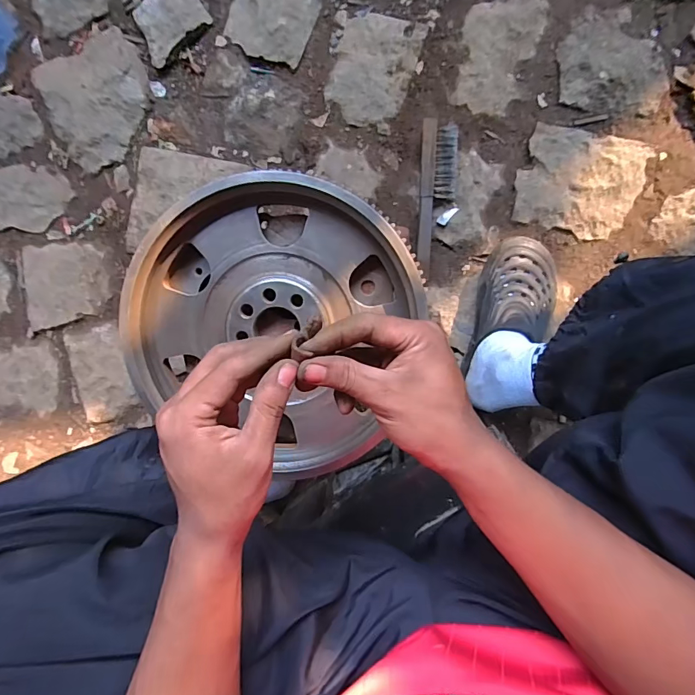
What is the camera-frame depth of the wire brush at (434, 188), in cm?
69.7
